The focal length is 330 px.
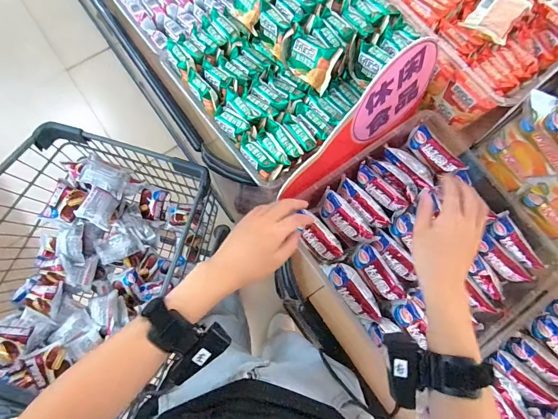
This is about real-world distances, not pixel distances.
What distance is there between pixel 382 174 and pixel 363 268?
0.485ft

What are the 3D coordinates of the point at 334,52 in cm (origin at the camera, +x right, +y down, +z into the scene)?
(7.3, -20.7, 43.5)

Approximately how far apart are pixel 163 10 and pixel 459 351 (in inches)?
26.74

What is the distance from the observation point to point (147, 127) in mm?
1839

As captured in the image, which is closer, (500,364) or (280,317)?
(500,364)

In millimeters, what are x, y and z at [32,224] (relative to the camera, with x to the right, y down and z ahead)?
(-544, 34, 726)

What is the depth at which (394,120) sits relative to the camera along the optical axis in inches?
19.76

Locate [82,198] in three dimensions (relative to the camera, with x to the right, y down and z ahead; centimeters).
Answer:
(-44.9, -2.6, 75.5)

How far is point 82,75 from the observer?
153.7 centimetres

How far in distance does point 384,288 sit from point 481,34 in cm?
37.7

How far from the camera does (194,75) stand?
49.8 centimetres

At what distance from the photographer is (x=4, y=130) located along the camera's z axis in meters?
1.594

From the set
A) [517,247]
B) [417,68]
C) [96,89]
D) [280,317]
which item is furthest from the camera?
[96,89]

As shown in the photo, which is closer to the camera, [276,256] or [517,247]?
[276,256]

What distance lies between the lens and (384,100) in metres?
0.441

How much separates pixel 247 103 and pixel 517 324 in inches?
18.95

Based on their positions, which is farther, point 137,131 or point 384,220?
point 137,131

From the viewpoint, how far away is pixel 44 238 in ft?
2.460

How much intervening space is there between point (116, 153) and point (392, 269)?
0.607 meters

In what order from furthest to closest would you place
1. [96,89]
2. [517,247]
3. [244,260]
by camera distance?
[96,89] → [517,247] → [244,260]

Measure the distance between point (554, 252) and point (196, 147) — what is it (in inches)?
24.58

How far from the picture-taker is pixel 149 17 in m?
0.581

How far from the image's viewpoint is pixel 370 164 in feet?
1.660
